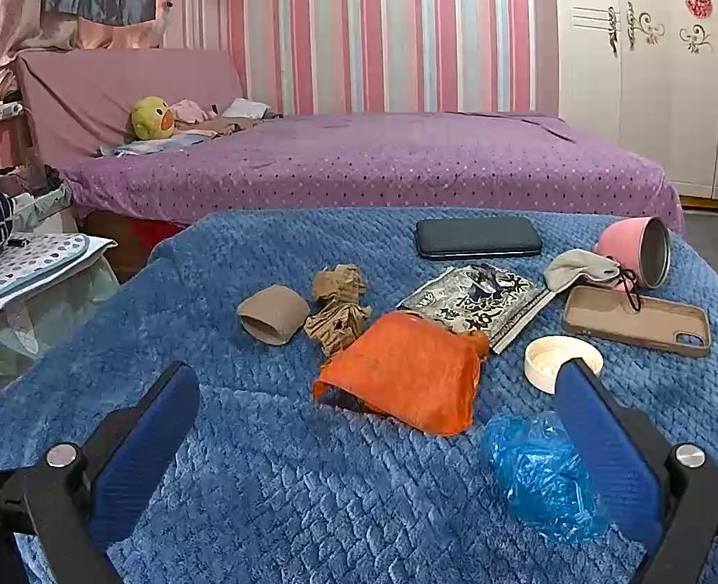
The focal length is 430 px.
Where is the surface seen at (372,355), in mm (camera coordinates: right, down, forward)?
(8, 40, 271)

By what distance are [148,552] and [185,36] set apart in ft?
9.831

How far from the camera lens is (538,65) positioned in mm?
2509

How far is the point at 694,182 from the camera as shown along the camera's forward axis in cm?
211.9

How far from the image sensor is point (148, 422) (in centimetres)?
8.4

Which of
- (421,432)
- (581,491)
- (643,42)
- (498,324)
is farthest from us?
(643,42)

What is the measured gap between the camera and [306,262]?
504 millimetres

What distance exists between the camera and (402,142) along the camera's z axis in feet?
4.742

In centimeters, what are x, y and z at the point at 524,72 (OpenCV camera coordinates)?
(115.5, -150.8, 259.0)

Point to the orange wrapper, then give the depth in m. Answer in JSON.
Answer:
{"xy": [408, 369], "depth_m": 0.267}

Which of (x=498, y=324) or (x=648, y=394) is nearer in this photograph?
(x=648, y=394)

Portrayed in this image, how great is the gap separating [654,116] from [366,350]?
2705mm

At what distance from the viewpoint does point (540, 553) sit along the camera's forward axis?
179 mm

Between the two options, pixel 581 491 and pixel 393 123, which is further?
pixel 393 123

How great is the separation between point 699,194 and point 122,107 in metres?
3.412

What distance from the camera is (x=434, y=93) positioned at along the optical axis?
277.7 cm

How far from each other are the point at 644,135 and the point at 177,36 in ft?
9.880

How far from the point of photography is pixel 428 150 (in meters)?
1.242
